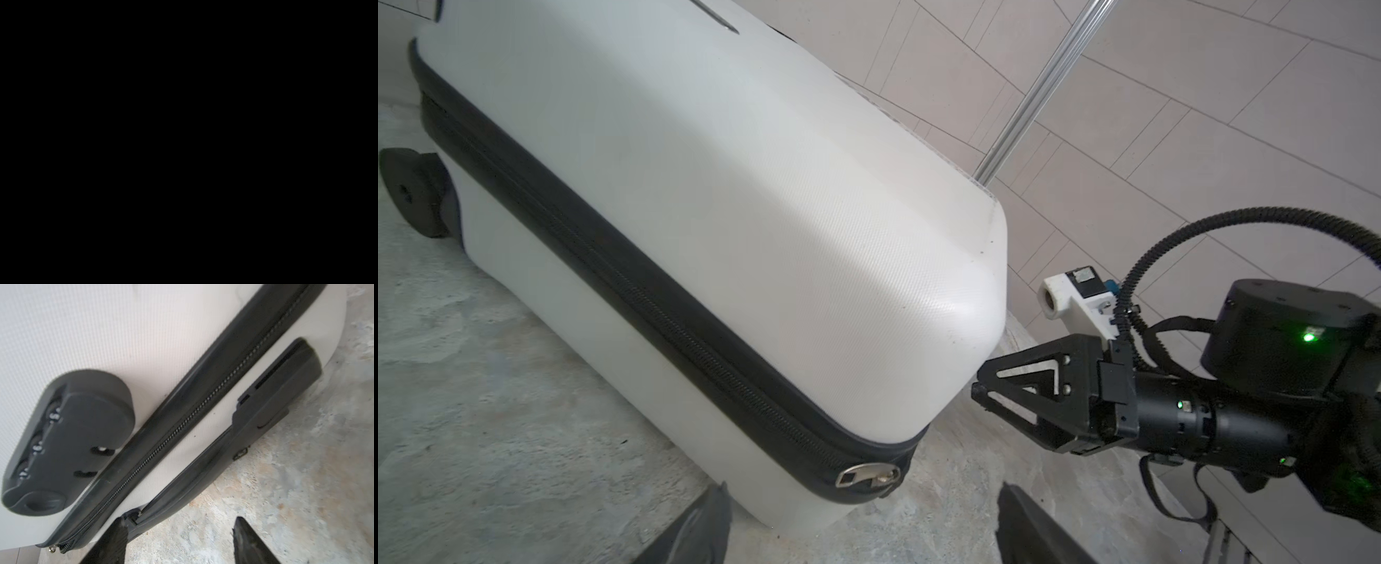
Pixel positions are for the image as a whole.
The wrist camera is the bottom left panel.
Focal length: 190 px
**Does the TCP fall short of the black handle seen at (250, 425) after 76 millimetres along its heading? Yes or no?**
No

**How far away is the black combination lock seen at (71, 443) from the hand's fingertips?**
Roughly 62 millimetres

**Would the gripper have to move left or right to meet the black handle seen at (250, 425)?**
Right

